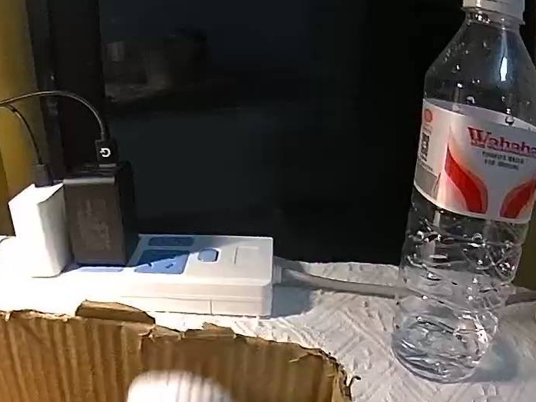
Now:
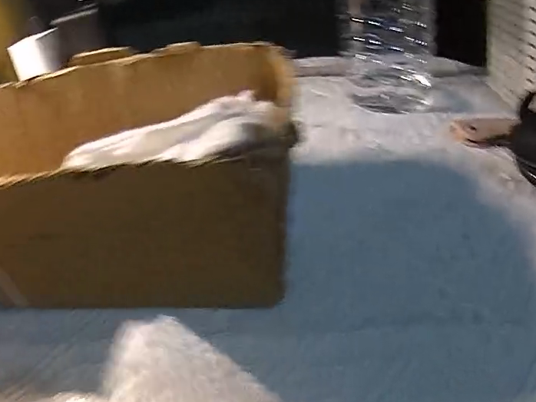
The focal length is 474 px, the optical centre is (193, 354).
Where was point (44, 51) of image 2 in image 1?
[46, 218]
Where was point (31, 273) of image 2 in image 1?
out of view
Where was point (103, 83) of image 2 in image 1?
[112, 343]
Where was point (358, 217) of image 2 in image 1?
out of view
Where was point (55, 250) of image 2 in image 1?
out of view
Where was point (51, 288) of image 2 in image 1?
out of view
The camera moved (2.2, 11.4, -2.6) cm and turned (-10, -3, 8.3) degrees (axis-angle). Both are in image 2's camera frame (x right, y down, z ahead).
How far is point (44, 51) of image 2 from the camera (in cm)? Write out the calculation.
Same point in image 1: (46, 218)
Lens distortion: too large to triangulate
Depth by eye ≈ 30.7 cm
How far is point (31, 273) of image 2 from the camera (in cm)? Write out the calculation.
Same point in image 1: out of view, so can't triangulate
Depth by eye ≈ 17.6 cm
